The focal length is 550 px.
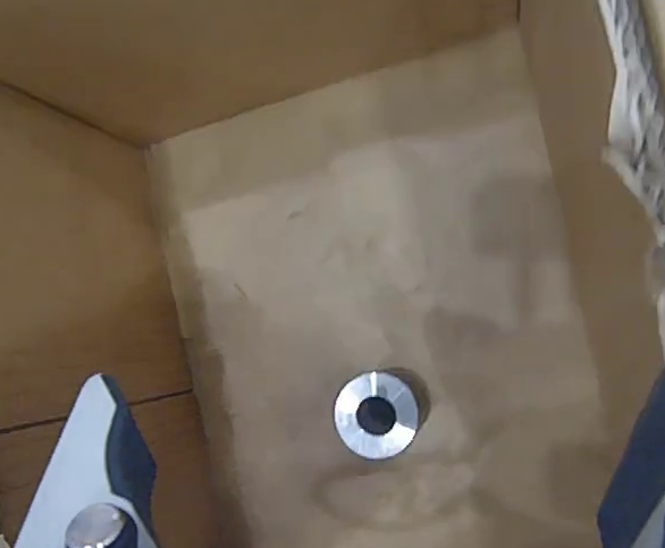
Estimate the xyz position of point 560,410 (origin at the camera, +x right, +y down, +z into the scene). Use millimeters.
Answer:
(113, 71, 257)

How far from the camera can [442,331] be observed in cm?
27.9

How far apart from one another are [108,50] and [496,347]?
0.713ft

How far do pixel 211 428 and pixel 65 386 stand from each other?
0.09 m

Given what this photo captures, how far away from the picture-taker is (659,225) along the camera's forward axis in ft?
0.37

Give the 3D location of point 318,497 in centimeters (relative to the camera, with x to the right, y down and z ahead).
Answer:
(-0.8, 12.5, 29.6)

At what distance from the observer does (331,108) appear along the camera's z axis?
0.30 m

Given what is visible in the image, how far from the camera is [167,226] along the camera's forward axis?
0.33 m

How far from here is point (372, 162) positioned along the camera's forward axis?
0.964 ft

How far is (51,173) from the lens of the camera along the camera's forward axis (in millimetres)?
272

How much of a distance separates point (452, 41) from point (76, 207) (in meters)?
0.20

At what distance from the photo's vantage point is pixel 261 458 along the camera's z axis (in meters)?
0.31

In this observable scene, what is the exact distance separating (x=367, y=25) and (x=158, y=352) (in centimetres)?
19.5

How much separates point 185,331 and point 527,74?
231 mm

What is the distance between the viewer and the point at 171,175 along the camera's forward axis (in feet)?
1.09

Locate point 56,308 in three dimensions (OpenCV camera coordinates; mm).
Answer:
(-118, 17, 256)

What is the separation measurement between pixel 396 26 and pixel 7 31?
152 millimetres

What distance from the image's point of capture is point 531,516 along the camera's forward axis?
0.26m
